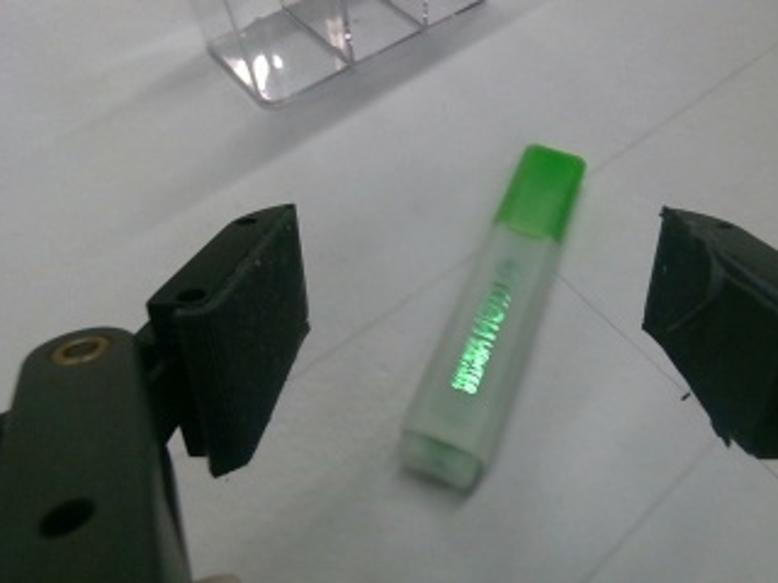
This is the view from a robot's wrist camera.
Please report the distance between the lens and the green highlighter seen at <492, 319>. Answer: approx. 0.158 m
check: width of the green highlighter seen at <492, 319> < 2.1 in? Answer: yes
